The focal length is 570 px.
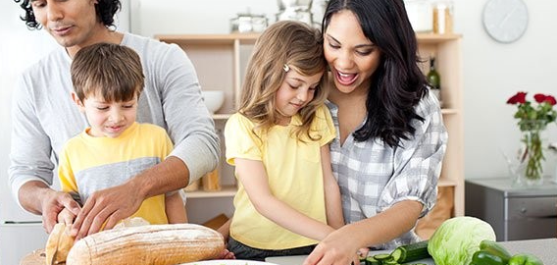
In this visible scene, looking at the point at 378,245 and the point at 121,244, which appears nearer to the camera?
the point at 121,244

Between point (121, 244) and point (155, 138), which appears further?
point (155, 138)

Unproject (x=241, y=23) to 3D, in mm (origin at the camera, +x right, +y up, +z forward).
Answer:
(-222, 660, 3462)

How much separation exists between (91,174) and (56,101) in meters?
0.30

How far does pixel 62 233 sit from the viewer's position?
121cm

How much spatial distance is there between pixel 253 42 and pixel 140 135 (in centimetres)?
217

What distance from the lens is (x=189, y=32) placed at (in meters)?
3.76

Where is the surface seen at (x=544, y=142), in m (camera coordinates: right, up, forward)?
(1.93, -0.07, 4.13)

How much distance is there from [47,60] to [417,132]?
111 cm

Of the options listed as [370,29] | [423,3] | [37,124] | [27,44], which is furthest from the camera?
[423,3]

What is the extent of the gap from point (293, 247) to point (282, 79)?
1.53ft

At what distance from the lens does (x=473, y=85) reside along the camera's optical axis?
13.4ft

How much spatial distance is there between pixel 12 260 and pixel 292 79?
86.3 inches

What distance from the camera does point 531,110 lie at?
361 cm

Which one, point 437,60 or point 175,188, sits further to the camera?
point 437,60

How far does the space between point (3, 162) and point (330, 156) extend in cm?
208

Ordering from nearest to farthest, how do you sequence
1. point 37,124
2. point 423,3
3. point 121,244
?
point 121,244
point 37,124
point 423,3

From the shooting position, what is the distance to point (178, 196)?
1658 millimetres

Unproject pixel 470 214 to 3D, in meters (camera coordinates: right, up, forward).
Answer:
(1.30, -0.56, 3.88)

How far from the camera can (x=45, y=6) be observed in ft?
5.06

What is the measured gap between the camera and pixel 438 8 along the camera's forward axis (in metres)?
3.65

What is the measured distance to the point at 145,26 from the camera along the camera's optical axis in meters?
3.72

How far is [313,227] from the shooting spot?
56.4 inches
